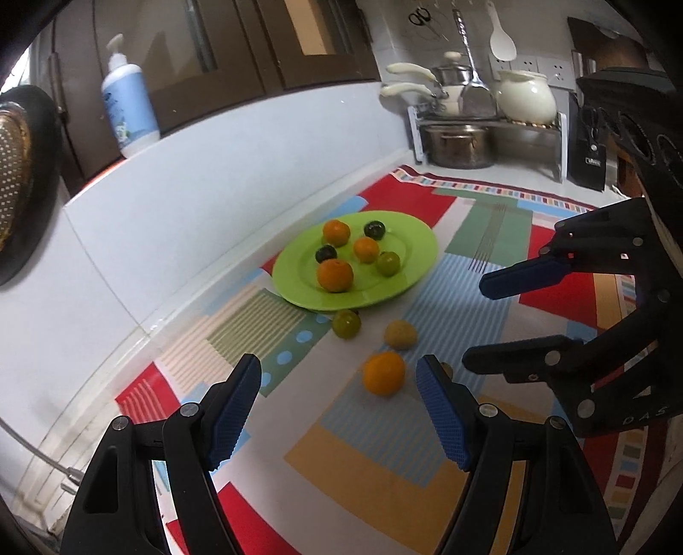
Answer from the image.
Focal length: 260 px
Operator: How far away does pixel <199, 485> sit from the point where this was shot, in m? Number only.
Robot: 0.044
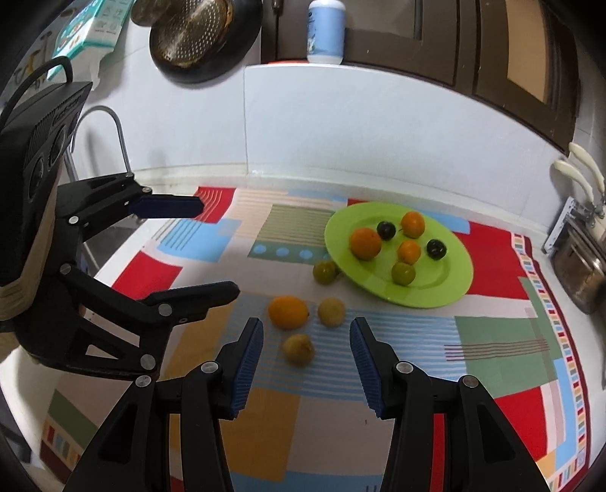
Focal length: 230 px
Operator: How far away does pixel <286, 237> sit from the point where this was shot, in m? Number only.
Robot: 0.328
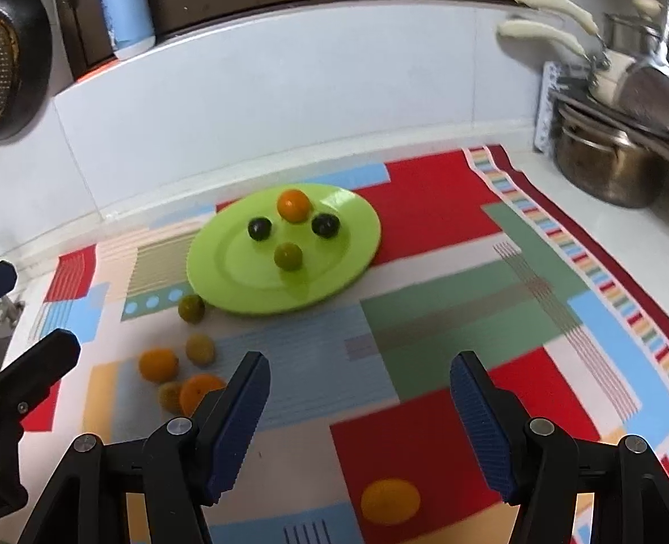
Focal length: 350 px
Operator: How far away does pixel <185, 234> sit from the point where this was shot, in m? Number only.
Robot: 0.437
